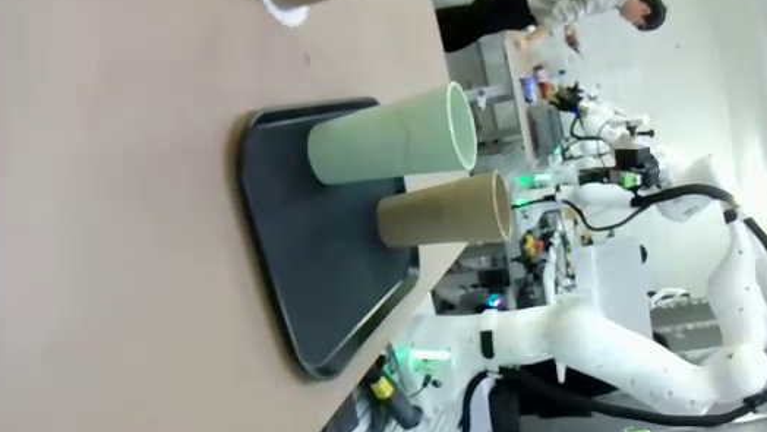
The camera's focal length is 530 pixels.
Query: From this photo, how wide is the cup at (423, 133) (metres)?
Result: About 0.070m.
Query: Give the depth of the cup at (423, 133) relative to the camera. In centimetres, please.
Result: About 48.0cm.
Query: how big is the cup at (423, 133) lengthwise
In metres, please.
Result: About 0.173m.
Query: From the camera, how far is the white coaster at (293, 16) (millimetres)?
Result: About 523mm.
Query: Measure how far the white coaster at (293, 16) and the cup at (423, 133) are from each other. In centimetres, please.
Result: About 21.3cm.
